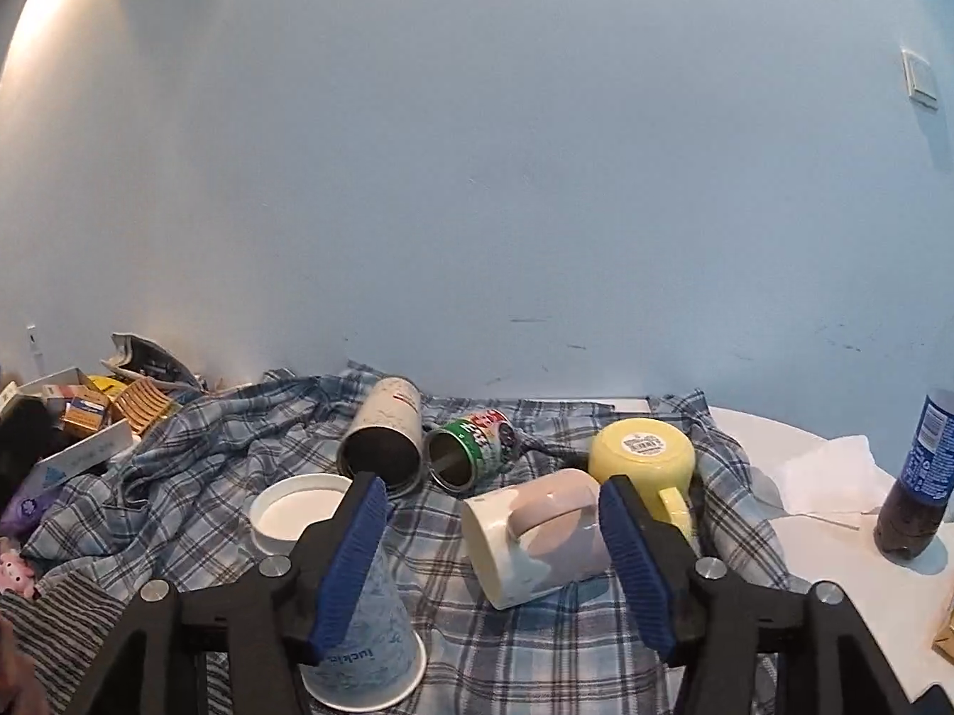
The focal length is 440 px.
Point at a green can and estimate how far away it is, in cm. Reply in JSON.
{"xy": [468, 450], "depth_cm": 39.2}
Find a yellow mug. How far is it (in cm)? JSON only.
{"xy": [645, 450], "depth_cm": 30.6}
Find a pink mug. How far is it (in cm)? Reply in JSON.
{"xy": [531, 537], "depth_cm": 25.8}
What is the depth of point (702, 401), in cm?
51.0
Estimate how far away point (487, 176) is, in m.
0.514
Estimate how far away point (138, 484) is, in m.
0.353
